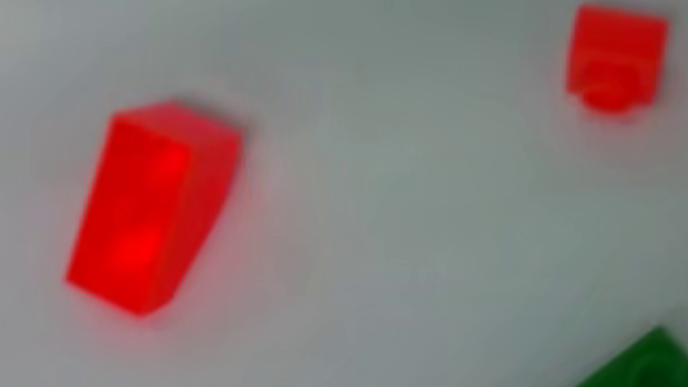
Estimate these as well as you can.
**Question:** Suppose a gust pushed the larger red block @ (148, 208) leftward in the camera's view. Would that bring it nearer to the small red block @ (614, 56) side to side? Format: JSON
**Answer:** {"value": "no"}

**Question:** Suppose the picture is mirrored left-to-right. Is the small red block @ (614, 56) then to the left or right of the larger red block @ (148, 208)? Format: JSON
**Answer:** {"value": "left"}

